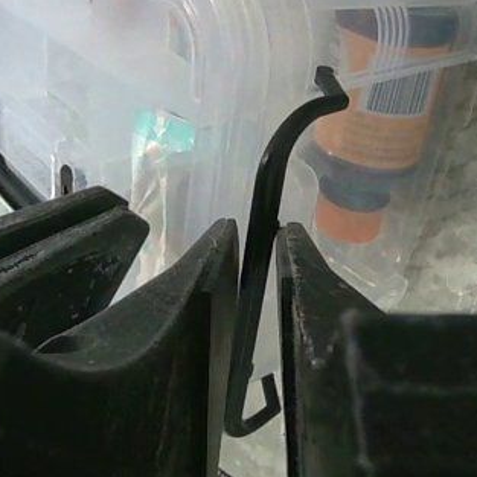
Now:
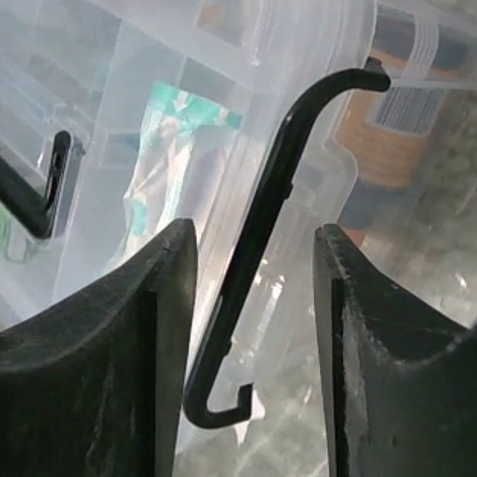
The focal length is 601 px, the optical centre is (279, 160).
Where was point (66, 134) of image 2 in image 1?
moved
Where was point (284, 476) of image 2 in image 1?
hidden
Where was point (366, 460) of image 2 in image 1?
on the gripper
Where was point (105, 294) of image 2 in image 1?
on the gripper
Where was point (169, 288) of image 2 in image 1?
on the gripper
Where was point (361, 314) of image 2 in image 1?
on the gripper
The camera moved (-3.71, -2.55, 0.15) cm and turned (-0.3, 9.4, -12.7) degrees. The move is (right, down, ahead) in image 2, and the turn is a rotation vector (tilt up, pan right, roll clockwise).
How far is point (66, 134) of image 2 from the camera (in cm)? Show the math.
Same point in image 1: it moved, so can't triangulate
Estimated depth: about 18.9 cm
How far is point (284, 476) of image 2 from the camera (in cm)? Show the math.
Same point in image 1: hidden, so can't triangulate
Estimated depth: about 31.3 cm
